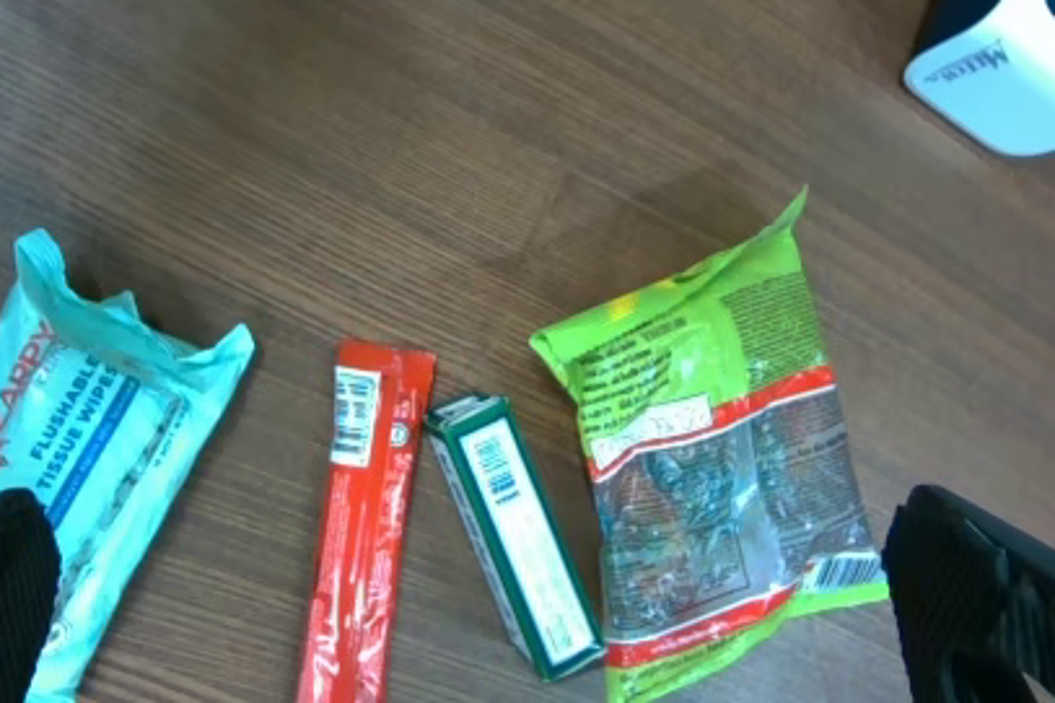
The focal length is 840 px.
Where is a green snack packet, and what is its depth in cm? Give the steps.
Location: (690, 367)
Edges: (670, 278), (751, 645)
Size in pixels = sqrt((751 - 670)**2 + (645 - 278)**2) = 376 px
Real size ~ 14.1 cm
Depth = focal length * real size / size in pixels = 840 * 14.1 / 376 = 31.5 cm
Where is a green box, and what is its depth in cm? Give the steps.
Location: (483, 455)
Edges: (477, 551), (554, 520)
Size in pixels = sqrt((554 - 477)**2 + (551 - 520)**2) = 83 px
Real size ~ 2.7 cm
Depth = focal length * real size / size in pixels = 840 * 2.7 / 83 = 27.3 cm
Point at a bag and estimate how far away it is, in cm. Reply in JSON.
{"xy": [86, 421], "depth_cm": 24.1}
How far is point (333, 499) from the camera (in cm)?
28.7
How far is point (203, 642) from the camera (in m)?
0.28
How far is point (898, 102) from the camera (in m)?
0.40
